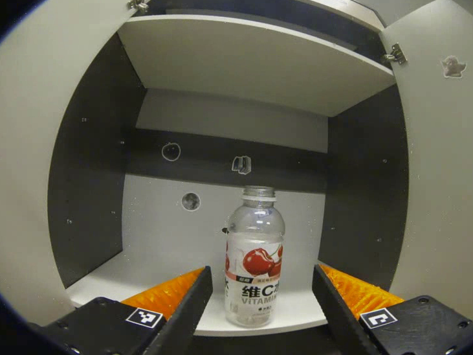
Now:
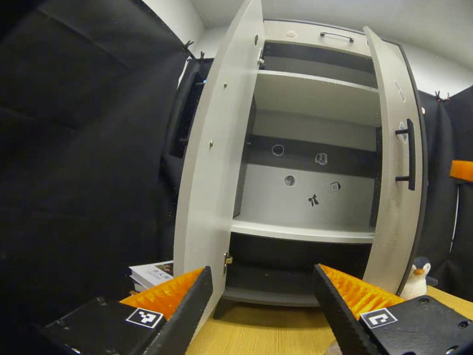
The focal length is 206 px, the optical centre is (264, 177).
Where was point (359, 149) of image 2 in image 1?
[303, 150]
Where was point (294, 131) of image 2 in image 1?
[199, 121]
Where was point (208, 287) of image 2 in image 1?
on the gripper
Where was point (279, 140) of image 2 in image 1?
[173, 136]
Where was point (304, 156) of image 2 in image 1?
[214, 161]
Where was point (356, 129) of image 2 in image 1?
[299, 120]
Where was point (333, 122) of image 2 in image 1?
[264, 107]
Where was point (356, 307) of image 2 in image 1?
on the gripper
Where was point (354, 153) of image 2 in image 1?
[293, 156]
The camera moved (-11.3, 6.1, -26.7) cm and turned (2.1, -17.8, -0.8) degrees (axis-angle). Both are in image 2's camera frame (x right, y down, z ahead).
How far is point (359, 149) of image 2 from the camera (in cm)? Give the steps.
In image 1: (303, 150)
Lens distortion: too large to triangulate
Depth by eye ≈ 70.3 cm
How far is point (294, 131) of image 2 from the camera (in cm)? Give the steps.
In image 1: (199, 121)
Lens distortion: too large to triangulate
Depth by eye ≈ 72.3 cm
